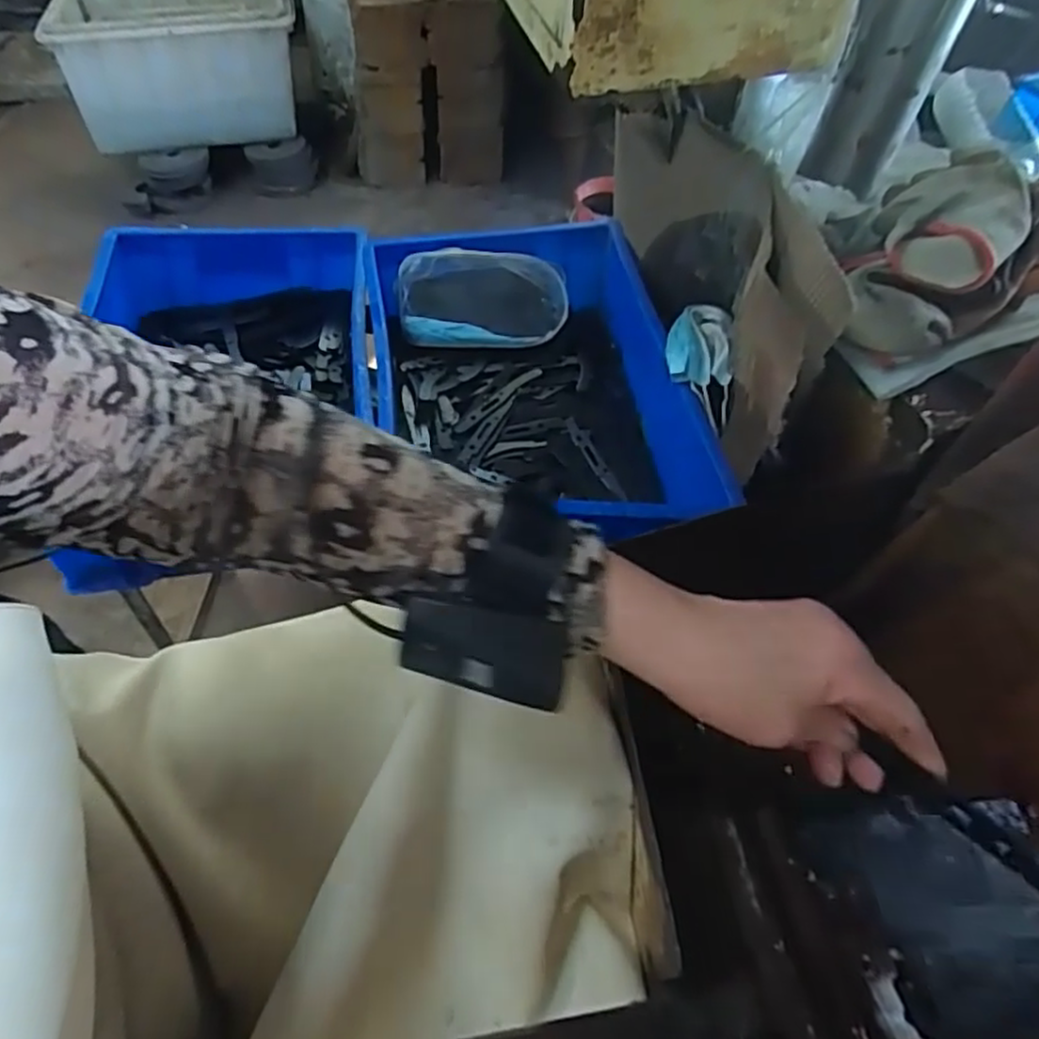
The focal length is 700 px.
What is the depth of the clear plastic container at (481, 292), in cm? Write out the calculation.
Edge pixels: (396, 298), (568, 298)
Real span ≈ 20.3 cm
Apparent span = 568 - 396 = 172 px
Distance from the camera = focal length · real span / apparent span = 700 · 20.3 / 172 = 82.6 cm
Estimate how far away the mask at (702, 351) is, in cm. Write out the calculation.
Edge pixels: (698, 305), (698, 387)
Real span ≈ 7.8 cm
Apparent span = 387 - 305 = 82 px
Distance from the camera = focal length · real span / apparent span = 700 · 7.8 / 82 = 66.6 cm
